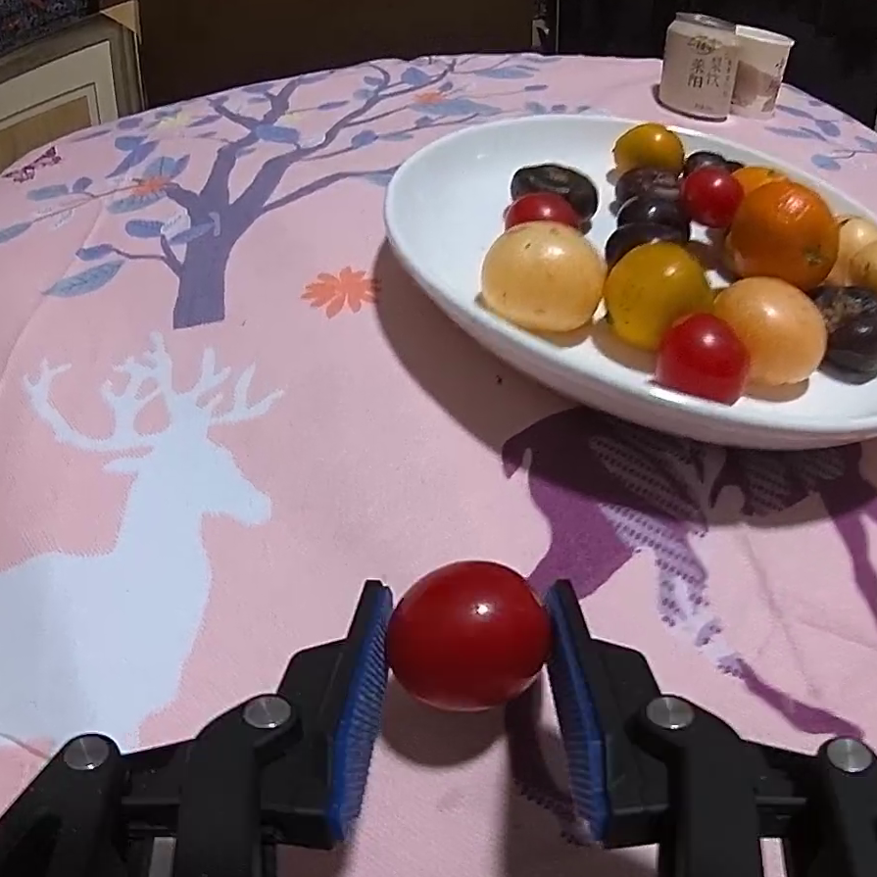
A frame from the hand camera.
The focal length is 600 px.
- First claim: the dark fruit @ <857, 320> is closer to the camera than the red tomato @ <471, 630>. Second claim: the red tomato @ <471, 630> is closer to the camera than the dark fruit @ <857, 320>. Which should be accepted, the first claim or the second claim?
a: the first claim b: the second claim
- b
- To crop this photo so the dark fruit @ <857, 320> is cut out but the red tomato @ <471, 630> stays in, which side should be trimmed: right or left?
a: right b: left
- a
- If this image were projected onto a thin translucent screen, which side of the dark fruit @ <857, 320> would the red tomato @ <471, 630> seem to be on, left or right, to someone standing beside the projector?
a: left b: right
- a
